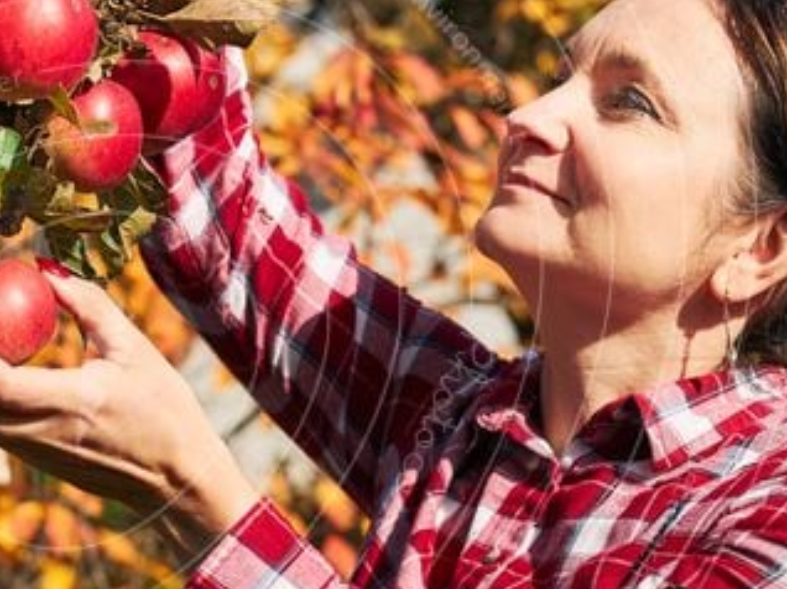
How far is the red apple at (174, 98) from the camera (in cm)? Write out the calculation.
Edges: (142, 30), (195, 134)
Real span ≈ 7.9 cm
Span in pixels = √((195 - 142)² + (134 - 30)²) = 117 px
Focal length ≈ 2150 px
Depth = focal length × real span / span in pixels = 2150 × 7.9 / 117 = 145.2 cm
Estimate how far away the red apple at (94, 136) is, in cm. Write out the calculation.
Edges: (98, 80), (97, 194)
Real span ≈ 7.1 cm
Span in pixels = √((98 - 97)² + (194 - 80)²) = 114 px
Depth = focal length × real span / span in pixels = 2150 × 7.1 / 114 = 133.9 cm
